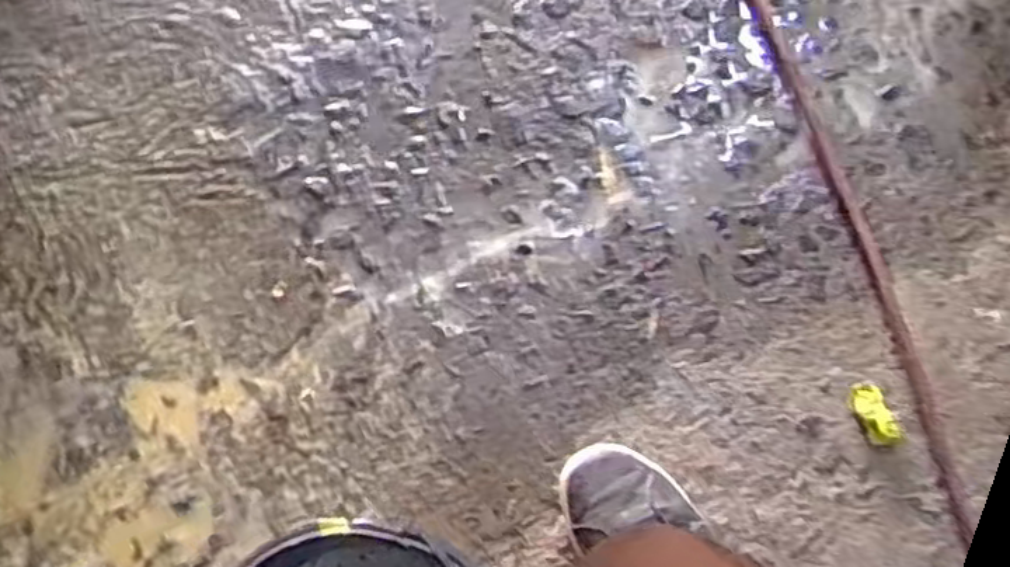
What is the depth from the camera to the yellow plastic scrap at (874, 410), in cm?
90.2
